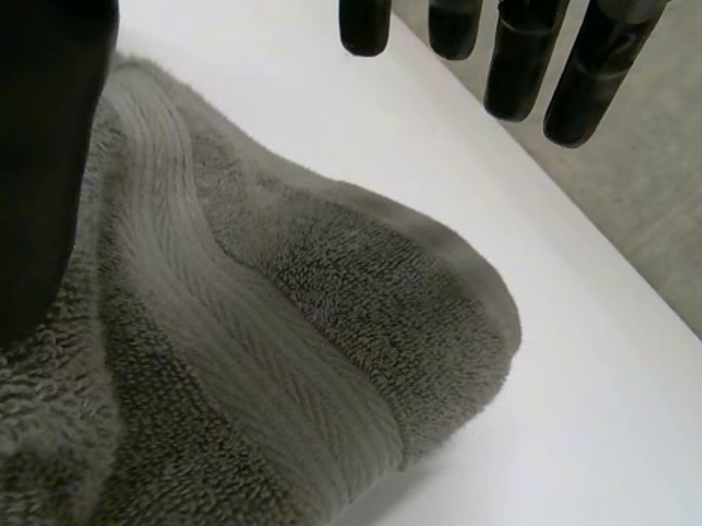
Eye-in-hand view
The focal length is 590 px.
Q1. What's the camera depth reading for point (698, 0)?
A1. 61.3 cm

Q2. Distance of point (587, 207) from the lens?
A2. 68.8 cm

Q3. Tell me how far into the scene point (663, 204) sits, measured from the camera.
A3. 62.9 cm

Q4. Give me the depth of point (690, 261).
A4. 60.7 cm

